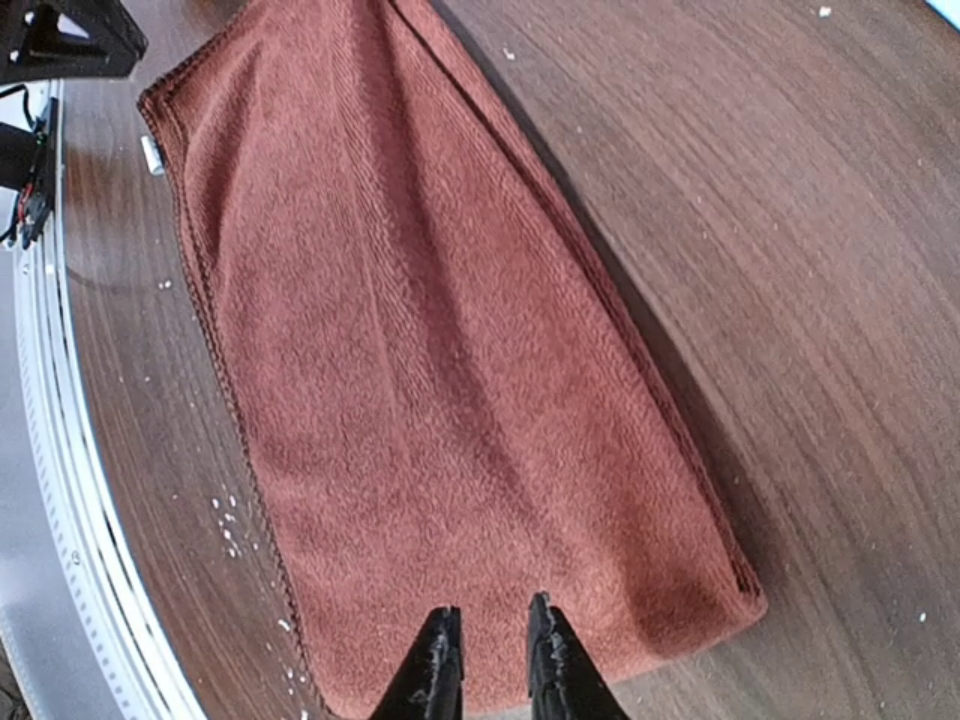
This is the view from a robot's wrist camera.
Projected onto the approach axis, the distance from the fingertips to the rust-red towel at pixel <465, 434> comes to 63 millimeters.
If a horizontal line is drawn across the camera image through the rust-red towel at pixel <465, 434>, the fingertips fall below it.
